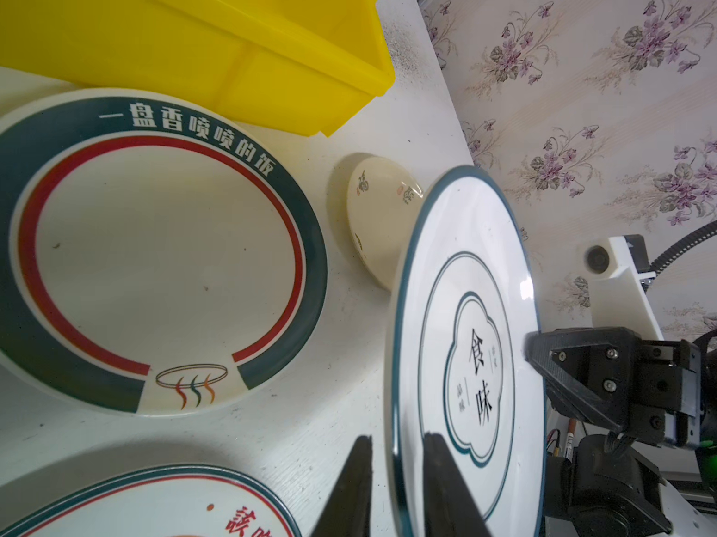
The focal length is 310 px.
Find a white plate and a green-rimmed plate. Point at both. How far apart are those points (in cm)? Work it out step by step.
White plate: pixel (462, 387), depth ~ 15.0 cm
Green-rimmed plate: pixel (145, 270), depth ~ 17.3 cm
Offset in the image plane ~ 18.1 cm
Depth offset = 17.3 - 15.0 = 2.3 cm
Total distance = sqrt(offset in the image plane**2 + depth offset**2) = sqrt(18.1**2 + 2.3**2) = 18.2 cm
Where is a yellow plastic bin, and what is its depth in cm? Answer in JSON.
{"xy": [283, 64], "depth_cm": 19.2}
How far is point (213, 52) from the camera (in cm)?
17.2
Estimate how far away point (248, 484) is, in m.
0.175
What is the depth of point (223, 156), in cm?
21.8
